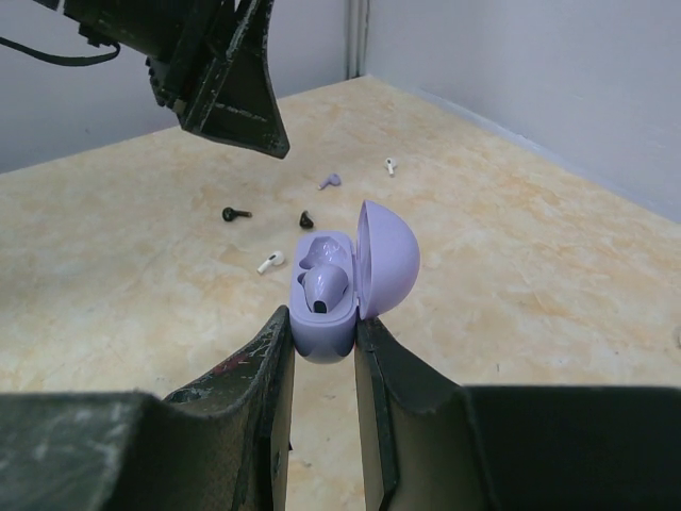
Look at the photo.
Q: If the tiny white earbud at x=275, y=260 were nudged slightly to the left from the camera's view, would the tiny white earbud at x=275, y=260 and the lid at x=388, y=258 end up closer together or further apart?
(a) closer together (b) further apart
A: b
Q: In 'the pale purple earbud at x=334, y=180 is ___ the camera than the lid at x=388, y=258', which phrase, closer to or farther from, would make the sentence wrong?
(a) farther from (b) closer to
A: b
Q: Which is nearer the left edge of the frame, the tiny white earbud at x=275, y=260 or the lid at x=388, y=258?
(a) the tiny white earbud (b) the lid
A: a
